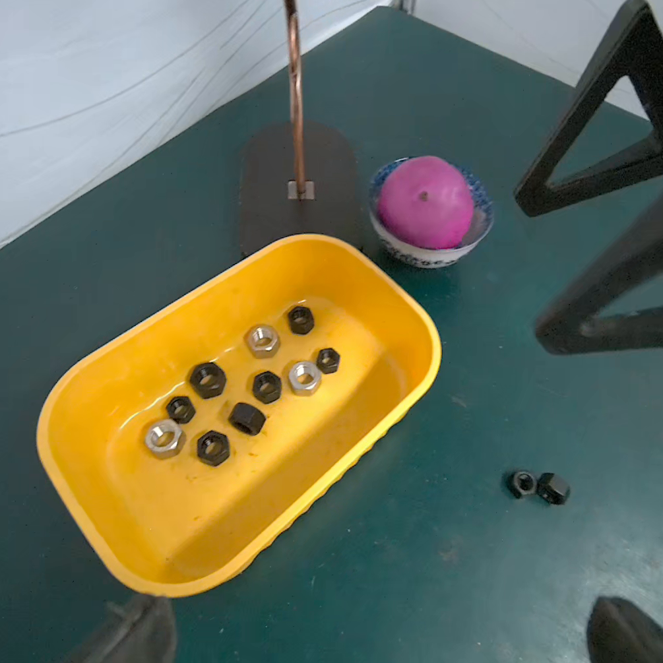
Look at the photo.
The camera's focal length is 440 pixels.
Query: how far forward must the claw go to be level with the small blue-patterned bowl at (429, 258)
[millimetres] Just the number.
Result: 319
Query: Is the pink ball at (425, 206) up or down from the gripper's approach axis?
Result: up
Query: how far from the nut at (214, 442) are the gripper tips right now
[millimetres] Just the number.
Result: 262
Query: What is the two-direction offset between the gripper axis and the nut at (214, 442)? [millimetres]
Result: 123 left, then 103 down
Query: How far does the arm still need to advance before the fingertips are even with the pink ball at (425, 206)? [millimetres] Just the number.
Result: 316
